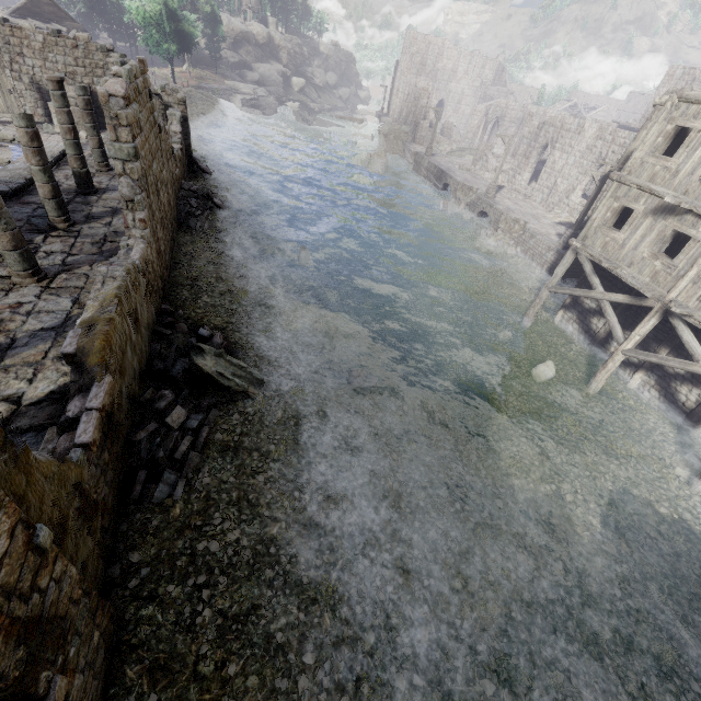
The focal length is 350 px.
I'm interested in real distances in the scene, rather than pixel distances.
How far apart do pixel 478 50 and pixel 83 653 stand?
9119 centimetres

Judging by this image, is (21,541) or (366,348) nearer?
(21,541)

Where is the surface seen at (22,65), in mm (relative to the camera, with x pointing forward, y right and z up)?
(20500, -19187, 16688)

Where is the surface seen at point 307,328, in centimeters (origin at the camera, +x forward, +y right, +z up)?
(1536, -190, 98)

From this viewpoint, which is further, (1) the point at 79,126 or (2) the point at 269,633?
(1) the point at 79,126

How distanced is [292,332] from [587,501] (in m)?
11.9

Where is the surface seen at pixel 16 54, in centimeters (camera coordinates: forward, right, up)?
(2017, -1919, 1705)

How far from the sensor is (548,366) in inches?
602

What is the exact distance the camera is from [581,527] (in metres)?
10.2

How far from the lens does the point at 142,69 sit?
12.1 m

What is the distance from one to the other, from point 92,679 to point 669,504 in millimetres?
15258

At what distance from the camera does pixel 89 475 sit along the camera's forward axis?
5.88 metres

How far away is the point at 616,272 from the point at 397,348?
929 centimetres

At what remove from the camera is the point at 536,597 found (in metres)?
8.54

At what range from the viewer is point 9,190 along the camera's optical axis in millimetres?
13008

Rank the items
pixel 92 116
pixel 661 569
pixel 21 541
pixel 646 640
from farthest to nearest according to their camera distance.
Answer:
pixel 92 116
pixel 661 569
pixel 646 640
pixel 21 541

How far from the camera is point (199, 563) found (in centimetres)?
709

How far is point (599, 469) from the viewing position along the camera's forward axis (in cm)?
1202

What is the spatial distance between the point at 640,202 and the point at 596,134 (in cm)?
1839

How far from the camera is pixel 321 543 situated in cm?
829

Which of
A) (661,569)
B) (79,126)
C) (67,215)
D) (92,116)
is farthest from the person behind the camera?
(79,126)

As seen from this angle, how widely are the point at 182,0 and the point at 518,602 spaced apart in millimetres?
71647
